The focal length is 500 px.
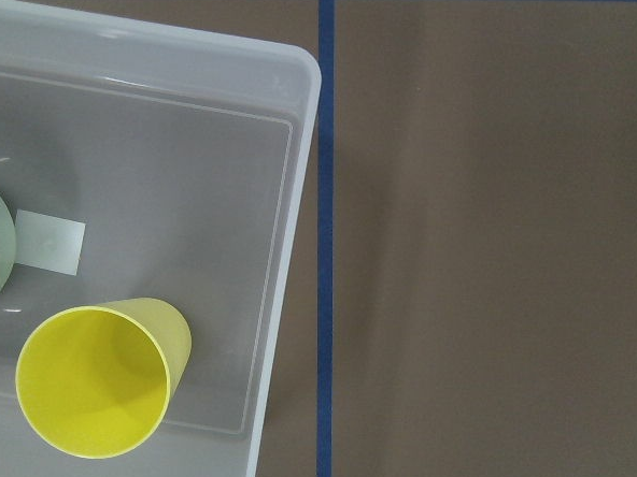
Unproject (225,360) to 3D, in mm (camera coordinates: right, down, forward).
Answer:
(-61, 80, 328)

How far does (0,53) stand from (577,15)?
358mm

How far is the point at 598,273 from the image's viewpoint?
0.33 m

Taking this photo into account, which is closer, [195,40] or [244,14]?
[195,40]

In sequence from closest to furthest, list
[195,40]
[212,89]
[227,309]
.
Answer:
[195,40] → [212,89] → [227,309]

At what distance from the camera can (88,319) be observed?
0.29 meters

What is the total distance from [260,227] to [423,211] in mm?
105

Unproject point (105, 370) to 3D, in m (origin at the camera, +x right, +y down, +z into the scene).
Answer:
(-0.133, 0.082, 0.311)

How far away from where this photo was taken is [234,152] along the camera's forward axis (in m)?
0.32

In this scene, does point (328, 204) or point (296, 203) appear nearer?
point (296, 203)

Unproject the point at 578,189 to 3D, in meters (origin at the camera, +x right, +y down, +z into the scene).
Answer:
(0.167, -0.031, 0.323)

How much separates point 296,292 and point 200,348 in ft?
0.24

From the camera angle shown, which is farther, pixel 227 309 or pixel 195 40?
pixel 227 309

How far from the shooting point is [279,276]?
225mm

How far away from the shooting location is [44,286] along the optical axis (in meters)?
0.33

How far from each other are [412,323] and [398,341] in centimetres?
1.5

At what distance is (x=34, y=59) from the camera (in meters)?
0.31

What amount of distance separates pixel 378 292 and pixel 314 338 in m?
0.05

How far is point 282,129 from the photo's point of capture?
32.0 centimetres

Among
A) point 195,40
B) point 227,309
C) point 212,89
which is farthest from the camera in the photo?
point 227,309

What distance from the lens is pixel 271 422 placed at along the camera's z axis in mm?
330

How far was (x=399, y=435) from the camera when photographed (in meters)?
0.33

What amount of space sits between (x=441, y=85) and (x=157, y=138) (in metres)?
0.18
